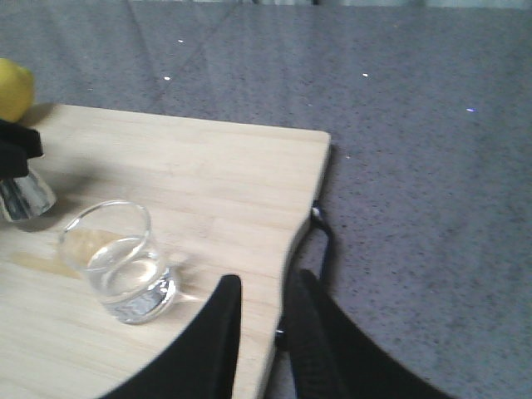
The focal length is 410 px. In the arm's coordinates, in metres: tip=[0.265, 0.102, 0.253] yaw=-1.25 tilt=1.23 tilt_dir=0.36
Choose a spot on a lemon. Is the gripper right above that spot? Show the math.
Lemon: pixel (15, 78)
Spot straight below the gripper: below the image
Error right in the image ≈ -0.241 m
Error up in the image ≈ 0.301 m
Image right, in the arm's axes = (cos(yaw), sin(yaw)) = (cos(-1.25), sin(-1.25)) = (0.315, -0.949)
Image up, in the arm's axes = (-sin(yaw), cos(yaw)) = (0.949, 0.315)
Move = error right × image right + error up × image up = -0.241 × (0.315, -0.949) + 0.301 × (0.949, 0.315) = (0.210, 0.324) m
Goal = tip + move = (0.265, 0.102) + (0.210, 0.324) = (0.475, 0.426) m
Distance to move = √(0.210² + 0.324²) = 0.386 m
Lined up (within 0.02 m)? 0.386 ≥ 0.02, so no
